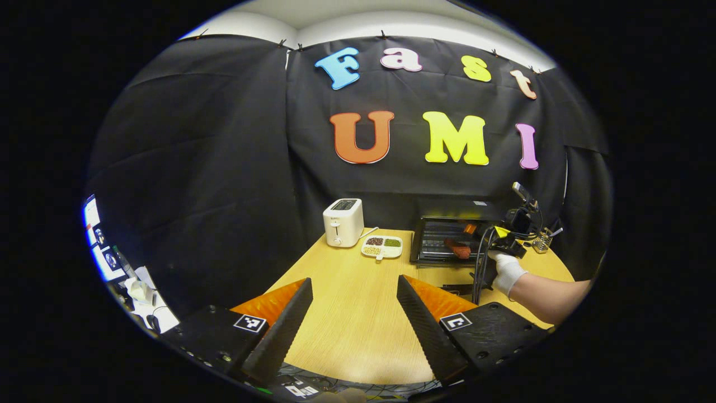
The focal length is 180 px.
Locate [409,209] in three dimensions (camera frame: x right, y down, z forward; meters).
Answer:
(0.249, 0.016, 0.813)

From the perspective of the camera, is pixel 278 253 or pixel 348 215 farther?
pixel 278 253

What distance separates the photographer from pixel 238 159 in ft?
1.962

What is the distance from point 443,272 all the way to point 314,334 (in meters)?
0.419

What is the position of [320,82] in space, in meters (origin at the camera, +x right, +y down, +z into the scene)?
(-0.189, -0.736, 0.713)

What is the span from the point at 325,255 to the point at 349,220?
17.0 cm

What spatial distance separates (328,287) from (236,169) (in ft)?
2.020

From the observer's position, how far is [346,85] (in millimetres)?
720

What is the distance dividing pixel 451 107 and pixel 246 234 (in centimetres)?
117.9

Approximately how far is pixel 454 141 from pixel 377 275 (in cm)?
72.6

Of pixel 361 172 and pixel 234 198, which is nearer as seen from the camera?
pixel 234 198

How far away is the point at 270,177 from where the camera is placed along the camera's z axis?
0.748 metres

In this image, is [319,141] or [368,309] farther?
[319,141]

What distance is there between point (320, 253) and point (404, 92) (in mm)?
911

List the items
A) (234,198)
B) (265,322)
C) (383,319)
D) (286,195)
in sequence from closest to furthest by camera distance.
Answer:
(265,322) → (383,319) → (234,198) → (286,195)

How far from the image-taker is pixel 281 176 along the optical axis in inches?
31.46

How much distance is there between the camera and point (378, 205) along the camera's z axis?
0.842 m

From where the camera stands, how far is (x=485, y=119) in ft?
2.019

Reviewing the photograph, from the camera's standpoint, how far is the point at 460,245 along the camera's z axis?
0.522m

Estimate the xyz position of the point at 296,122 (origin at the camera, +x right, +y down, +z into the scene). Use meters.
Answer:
(-0.289, -0.461, 0.746)

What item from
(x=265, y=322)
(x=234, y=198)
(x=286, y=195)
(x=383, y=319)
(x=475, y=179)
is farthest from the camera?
(x=286, y=195)

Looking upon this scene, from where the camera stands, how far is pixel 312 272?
52.6 cm

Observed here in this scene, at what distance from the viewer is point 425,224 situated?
49.4 centimetres
